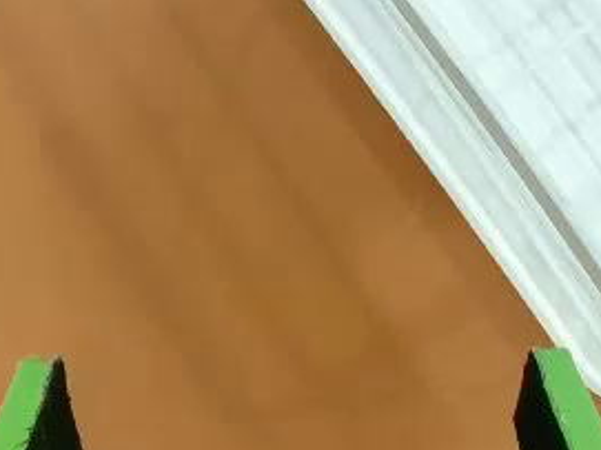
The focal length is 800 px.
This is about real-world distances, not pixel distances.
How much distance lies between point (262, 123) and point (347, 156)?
0.034 metres

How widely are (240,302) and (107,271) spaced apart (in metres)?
0.054

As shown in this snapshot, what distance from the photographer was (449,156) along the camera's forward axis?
0.938 ft

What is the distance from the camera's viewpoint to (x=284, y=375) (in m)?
0.298

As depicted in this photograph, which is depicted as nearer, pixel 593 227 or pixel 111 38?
pixel 593 227

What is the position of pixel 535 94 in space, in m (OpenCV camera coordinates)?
(0.088, -0.048, 0.288)

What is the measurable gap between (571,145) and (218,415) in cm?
16.7

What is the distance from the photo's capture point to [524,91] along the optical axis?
289 millimetres

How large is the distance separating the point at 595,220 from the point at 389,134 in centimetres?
8.4

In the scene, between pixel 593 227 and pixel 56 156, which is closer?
pixel 593 227

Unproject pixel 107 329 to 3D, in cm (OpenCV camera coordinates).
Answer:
(-7.5, 4.1, 30.7)

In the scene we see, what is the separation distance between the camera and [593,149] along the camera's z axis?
286mm

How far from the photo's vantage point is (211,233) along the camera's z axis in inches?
11.92

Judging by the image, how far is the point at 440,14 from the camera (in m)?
0.292

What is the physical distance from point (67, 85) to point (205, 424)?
0.474 feet

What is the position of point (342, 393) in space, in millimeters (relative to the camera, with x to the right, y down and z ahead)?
(16, 63, 296)

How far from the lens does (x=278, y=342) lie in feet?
0.981

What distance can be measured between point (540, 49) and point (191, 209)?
0.145m

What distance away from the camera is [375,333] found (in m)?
0.295

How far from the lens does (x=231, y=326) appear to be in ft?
0.988
